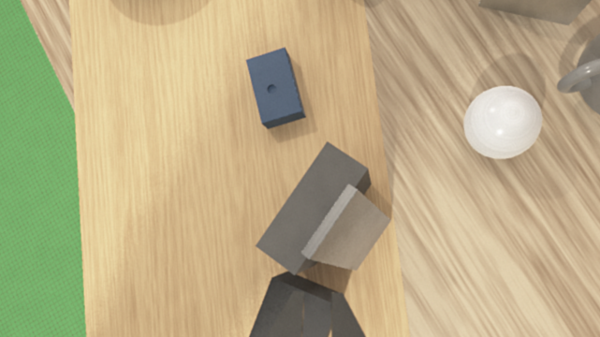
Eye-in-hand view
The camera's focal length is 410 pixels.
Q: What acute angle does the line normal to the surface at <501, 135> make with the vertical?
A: ~37 deg
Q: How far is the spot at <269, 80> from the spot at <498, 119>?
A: ~19.4 centimeters
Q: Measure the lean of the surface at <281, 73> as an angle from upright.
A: ~90 deg
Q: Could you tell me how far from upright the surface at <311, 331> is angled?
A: ~90 deg
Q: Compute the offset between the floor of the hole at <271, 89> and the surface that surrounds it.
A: ~0.3 centimeters
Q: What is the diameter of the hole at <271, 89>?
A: ~0.9 centimeters
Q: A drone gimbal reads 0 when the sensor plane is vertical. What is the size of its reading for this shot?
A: ~75 deg
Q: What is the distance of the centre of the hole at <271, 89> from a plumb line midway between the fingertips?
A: ~16.7 centimeters
